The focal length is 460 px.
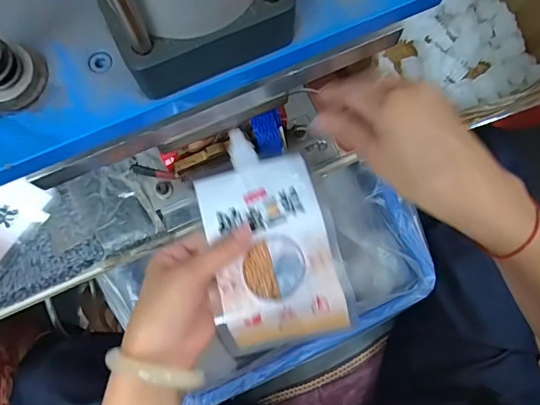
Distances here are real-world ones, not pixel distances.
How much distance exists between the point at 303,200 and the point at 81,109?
19.5cm

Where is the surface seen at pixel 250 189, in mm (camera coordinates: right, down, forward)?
(-16, -10, 370)

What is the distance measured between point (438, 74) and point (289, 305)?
0.848 feet

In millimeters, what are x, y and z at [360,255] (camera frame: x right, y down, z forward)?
(125, 73, 629)

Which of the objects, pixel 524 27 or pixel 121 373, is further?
pixel 524 27

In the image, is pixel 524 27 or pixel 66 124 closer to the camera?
pixel 66 124

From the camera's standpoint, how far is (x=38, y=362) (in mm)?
590

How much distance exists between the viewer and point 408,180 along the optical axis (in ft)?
0.963

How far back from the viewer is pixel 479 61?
455 mm

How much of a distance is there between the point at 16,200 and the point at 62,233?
0.051m

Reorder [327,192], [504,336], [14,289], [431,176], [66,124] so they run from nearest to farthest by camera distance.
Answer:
[66,124]
[431,176]
[14,289]
[504,336]
[327,192]

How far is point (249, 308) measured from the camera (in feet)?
1.171

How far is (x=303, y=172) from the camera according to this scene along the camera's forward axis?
370mm

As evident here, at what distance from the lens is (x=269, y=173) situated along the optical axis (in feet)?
1.214

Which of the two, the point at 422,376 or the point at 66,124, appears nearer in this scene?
the point at 66,124

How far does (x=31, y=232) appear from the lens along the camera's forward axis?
0.425 metres

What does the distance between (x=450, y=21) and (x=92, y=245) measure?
0.403m

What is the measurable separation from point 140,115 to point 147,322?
0.528 ft

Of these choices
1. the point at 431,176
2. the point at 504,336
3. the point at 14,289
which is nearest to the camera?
the point at 431,176

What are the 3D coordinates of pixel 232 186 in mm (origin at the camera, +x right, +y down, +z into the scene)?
(-30, -13, 372)

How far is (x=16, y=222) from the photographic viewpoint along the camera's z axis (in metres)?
0.425

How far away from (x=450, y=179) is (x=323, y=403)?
16.47 inches

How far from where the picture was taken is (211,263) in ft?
1.090
